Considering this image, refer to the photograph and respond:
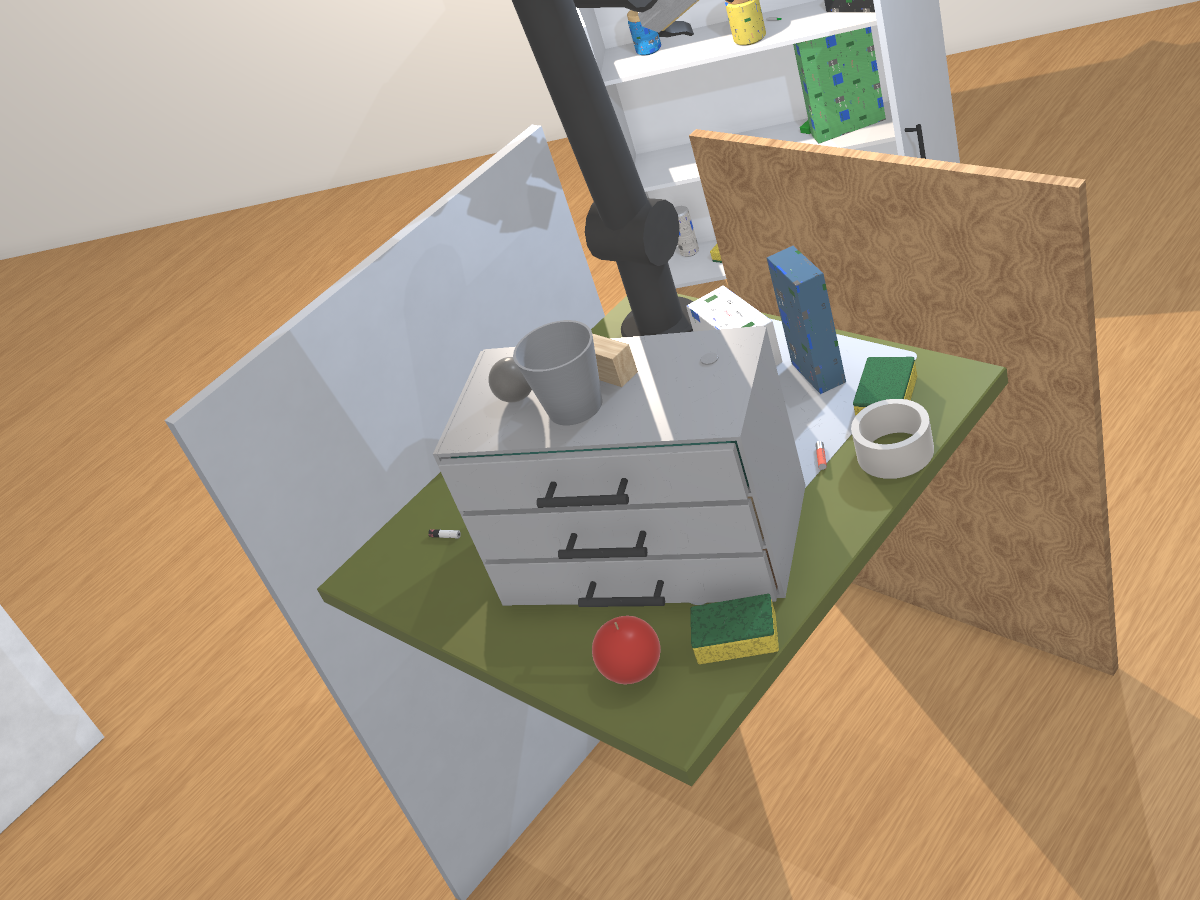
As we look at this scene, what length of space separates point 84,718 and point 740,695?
191.8 centimetres

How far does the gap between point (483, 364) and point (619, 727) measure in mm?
467

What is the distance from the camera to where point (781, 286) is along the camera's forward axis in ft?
5.99

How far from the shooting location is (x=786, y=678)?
2.62 meters

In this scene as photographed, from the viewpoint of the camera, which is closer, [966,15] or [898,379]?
[898,379]

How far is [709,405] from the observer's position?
151.9cm

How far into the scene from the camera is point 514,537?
163.7 cm

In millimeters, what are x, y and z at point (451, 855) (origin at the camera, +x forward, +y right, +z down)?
(2388, -252, 689)

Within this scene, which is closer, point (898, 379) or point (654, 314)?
point (898, 379)

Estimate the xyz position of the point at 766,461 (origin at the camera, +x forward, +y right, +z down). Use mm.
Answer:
(1566, 186, 13)

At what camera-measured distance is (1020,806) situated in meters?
2.29

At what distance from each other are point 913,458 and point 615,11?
6.784 feet

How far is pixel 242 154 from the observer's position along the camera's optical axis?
185.47 inches

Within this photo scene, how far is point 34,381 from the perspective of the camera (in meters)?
4.31

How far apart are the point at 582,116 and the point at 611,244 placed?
0.20m

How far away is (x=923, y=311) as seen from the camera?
215.0 cm

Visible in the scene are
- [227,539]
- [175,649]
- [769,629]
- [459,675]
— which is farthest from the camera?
[227,539]

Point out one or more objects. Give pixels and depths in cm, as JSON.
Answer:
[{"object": "box", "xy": [807, 319], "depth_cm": 180.2}]
